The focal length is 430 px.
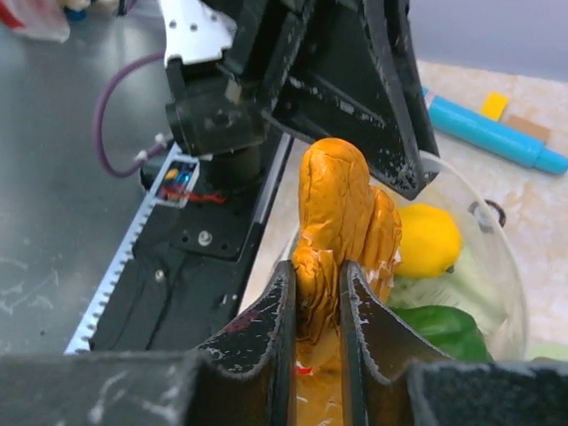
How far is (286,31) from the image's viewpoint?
0.181 metres

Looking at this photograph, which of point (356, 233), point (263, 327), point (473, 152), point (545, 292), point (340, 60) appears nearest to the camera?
point (263, 327)

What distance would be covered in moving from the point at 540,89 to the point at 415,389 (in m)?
0.617

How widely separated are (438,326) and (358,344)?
7.94 inches

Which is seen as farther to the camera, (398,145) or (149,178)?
(149,178)

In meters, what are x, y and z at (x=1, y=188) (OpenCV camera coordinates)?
(-0.297, -0.026, 0.491)

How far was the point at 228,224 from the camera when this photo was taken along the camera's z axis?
1.456 ft

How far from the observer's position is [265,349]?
0.078 meters

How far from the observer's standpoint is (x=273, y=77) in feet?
0.633

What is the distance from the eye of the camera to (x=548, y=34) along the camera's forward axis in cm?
54.1

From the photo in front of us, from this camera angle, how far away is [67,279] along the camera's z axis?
0.428 meters

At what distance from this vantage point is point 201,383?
0.034 meters

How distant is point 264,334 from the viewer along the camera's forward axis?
0.086 m

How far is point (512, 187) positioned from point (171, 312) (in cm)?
37.5

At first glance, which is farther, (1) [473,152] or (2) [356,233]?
(1) [473,152]

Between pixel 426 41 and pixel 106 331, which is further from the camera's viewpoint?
pixel 426 41

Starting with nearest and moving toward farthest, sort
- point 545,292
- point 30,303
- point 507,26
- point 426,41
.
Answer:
point 545,292
point 30,303
point 507,26
point 426,41

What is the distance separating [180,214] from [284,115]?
27.5cm

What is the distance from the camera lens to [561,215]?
42.5 cm

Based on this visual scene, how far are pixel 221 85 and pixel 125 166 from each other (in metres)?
0.194

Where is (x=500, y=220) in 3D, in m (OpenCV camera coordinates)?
(0.226, 0.008, 0.428)

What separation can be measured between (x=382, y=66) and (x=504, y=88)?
1.466 ft

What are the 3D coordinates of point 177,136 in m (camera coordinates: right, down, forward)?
(-0.087, -0.063, 0.368)
